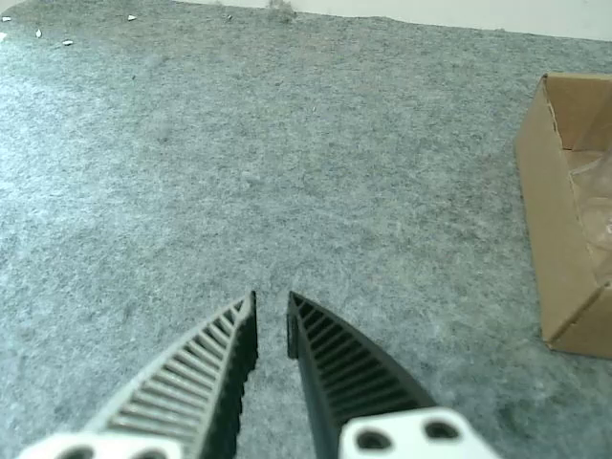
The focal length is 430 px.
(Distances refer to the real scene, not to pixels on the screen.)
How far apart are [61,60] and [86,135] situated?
0.429 ft

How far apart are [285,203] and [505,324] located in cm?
16.0

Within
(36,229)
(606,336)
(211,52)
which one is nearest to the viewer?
(606,336)

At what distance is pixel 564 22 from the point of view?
0.438 m

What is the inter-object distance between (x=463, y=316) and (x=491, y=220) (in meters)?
0.079

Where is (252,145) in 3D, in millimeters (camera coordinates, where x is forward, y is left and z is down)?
(346, 42, -70)

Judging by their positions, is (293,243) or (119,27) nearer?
(293,243)

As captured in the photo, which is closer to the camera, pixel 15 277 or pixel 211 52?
pixel 15 277

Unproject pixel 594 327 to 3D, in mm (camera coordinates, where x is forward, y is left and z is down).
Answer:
(209, -140, 46)

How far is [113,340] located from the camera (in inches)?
9.71

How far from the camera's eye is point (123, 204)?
1.022 feet

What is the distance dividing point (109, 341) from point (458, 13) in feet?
1.511

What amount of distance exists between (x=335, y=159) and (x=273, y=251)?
3.78 inches

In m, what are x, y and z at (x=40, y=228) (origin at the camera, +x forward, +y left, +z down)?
(0.300, 0.183, -0.003)

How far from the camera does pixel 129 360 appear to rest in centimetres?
23.9

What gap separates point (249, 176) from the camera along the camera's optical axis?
32.5cm

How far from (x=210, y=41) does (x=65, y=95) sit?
0.486ft

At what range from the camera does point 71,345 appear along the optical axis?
0.806 ft

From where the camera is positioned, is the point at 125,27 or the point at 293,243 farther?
the point at 125,27

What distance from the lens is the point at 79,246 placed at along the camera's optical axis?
11.41 inches

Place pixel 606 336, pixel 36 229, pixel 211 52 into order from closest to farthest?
pixel 606 336, pixel 36 229, pixel 211 52

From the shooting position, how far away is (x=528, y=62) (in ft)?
1.309

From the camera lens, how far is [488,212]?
29.6 cm
